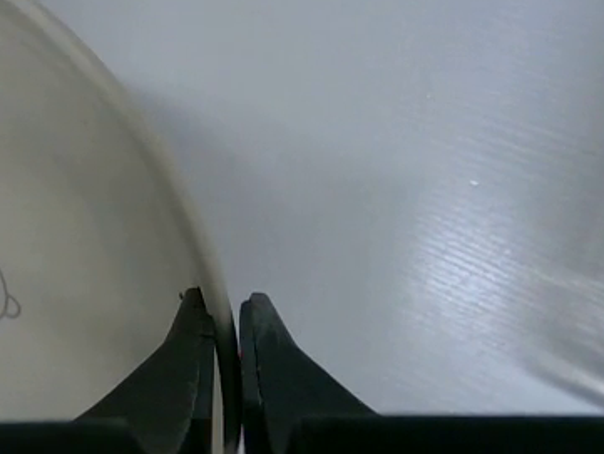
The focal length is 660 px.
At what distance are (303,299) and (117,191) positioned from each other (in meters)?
0.159

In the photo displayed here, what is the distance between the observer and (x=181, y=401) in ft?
0.282

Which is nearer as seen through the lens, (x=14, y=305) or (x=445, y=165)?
(x=14, y=305)

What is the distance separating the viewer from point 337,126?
29.5 cm

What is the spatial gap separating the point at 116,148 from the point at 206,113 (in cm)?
16.3

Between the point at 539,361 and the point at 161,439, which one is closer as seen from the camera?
the point at 161,439

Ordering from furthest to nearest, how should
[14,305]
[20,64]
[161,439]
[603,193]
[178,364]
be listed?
[603,193] → [14,305] → [20,64] → [178,364] → [161,439]

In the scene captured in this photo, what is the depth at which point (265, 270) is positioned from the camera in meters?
0.296

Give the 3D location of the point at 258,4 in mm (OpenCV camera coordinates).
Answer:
(-20, -102, 299)

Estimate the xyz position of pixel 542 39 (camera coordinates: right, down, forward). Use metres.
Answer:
(0.102, -0.080, 0.287)

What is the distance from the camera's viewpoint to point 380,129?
29.3 centimetres

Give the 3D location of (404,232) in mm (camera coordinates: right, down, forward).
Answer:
(44, 2, 291)

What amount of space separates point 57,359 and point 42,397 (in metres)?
0.014

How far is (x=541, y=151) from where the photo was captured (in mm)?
286

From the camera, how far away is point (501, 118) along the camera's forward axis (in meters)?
0.288

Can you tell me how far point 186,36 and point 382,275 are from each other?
0.465 ft

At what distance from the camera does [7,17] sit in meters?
0.135

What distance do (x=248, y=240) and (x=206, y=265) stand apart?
158mm

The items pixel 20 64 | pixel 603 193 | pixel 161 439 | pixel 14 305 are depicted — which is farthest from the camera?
pixel 603 193

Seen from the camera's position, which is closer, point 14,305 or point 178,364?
point 178,364

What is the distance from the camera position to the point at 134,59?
1.001 ft

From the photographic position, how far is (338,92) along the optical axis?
29.5 cm

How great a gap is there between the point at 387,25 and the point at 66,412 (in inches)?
8.26
